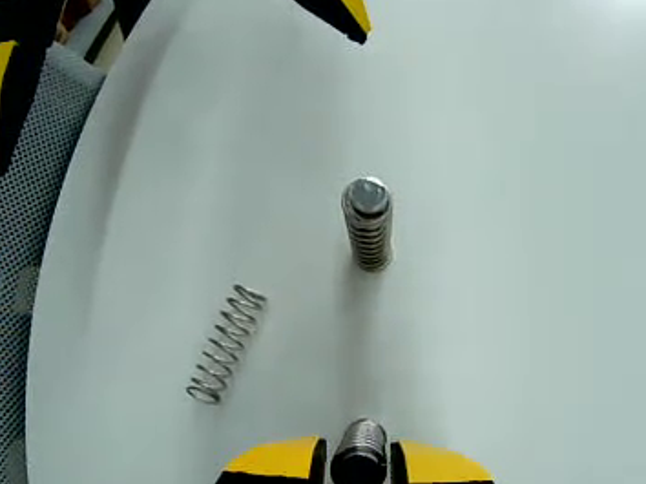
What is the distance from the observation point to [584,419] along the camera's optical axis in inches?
5.16

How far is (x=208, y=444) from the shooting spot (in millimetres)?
150

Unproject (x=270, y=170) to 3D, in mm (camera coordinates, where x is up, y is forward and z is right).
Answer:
(35, 190, -26)

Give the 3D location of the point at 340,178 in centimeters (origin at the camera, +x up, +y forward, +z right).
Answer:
(3.1, 18.4, 0.8)

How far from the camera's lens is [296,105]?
0.664 ft

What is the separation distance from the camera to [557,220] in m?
0.163

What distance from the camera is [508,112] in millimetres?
186

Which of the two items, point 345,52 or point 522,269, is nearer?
point 522,269

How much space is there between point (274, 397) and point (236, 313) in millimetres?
41

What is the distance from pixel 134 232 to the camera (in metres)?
0.190

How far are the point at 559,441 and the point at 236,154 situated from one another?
210 millimetres

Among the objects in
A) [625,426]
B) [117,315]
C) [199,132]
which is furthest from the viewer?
[199,132]

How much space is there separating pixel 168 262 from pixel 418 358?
0.412 feet

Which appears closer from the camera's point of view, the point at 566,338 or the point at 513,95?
the point at 566,338

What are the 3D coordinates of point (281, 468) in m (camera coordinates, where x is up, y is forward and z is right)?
(-0.054, 0.082, -0.011)

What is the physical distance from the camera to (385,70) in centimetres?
20.4

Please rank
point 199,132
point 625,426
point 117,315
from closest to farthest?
point 625,426 → point 117,315 → point 199,132

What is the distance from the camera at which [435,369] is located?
0.150 metres

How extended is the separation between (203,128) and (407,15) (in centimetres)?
14.9

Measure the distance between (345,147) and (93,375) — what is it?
0.175m

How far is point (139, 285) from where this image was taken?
179 millimetres

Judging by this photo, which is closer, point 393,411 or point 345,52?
point 393,411

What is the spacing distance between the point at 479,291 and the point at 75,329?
0.674ft
